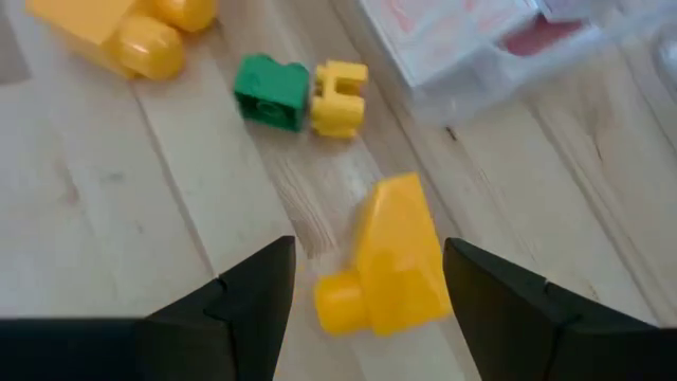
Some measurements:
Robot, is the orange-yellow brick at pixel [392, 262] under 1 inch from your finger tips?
No.
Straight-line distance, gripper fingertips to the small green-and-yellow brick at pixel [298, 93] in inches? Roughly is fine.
Something like 3 inches.
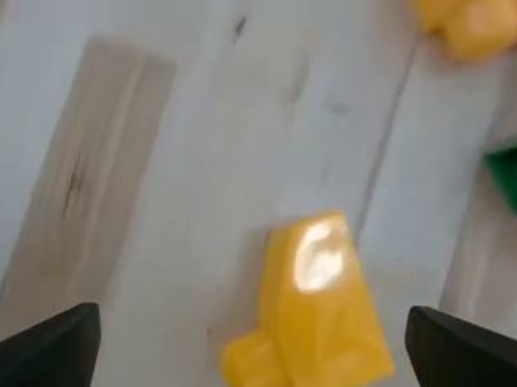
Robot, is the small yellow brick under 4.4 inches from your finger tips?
Yes.
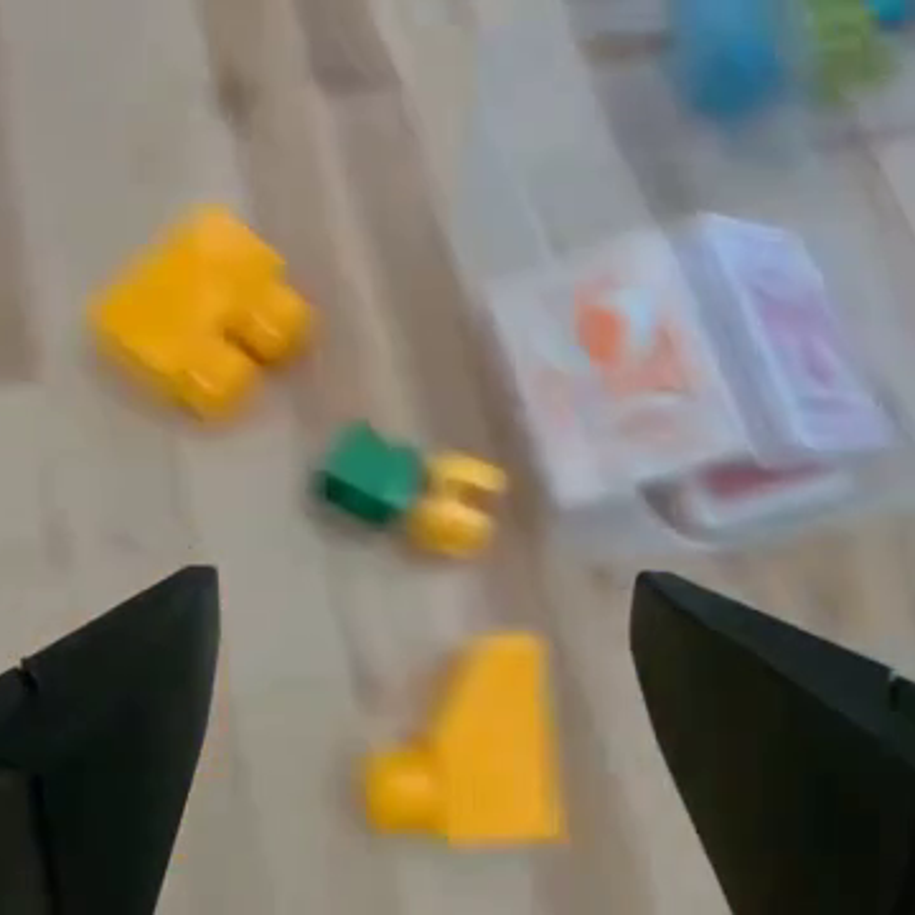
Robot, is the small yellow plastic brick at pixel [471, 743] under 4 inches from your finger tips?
No.
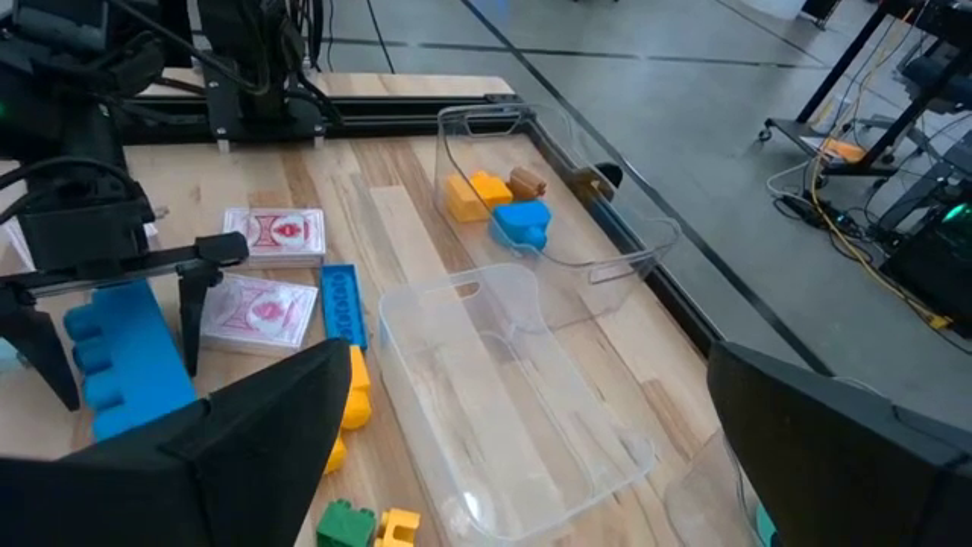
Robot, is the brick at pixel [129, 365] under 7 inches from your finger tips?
No.
